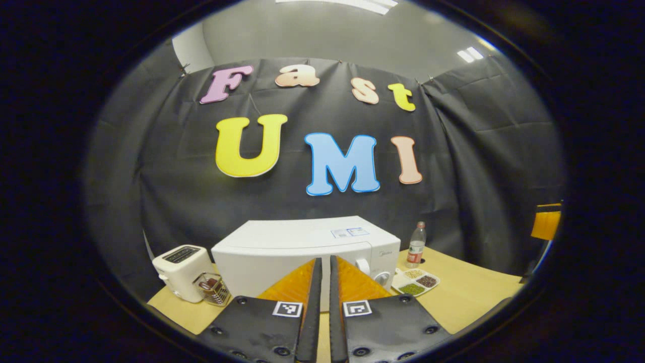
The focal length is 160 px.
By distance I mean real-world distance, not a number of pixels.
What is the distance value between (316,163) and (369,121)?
42.6 centimetres

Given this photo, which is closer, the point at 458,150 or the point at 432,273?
the point at 432,273

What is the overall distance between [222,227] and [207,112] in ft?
2.156

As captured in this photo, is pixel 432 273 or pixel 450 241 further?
pixel 450 241

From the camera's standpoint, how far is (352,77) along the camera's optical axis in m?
0.820

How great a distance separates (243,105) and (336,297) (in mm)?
900

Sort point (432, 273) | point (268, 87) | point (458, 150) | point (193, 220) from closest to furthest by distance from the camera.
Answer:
point (432, 273)
point (193, 220)
point (268, 87)
point (458, 150)

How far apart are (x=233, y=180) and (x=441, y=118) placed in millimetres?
1473

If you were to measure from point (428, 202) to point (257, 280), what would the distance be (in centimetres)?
95.1

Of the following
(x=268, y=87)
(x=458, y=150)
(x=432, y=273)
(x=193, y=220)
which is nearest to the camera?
(x=432, y=273)

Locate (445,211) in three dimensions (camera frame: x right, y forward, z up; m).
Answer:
(0.799, 0.823, -0.201)

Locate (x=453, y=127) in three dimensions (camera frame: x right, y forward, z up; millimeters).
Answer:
(989, 860, 493)

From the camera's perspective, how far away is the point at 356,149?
76.0 centimetres

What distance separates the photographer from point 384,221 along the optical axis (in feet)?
2.493

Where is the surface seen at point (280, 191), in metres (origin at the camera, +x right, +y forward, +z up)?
(-0.181, 0.662, -0.035)

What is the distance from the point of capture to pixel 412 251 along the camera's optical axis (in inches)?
20.64

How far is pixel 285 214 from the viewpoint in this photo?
666 mm

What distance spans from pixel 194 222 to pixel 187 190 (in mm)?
161

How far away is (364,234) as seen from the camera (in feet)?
1.253

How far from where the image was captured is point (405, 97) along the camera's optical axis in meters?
0.927

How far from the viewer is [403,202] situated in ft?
2.604

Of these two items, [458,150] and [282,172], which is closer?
[282,172]

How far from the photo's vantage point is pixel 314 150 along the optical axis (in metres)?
0.711
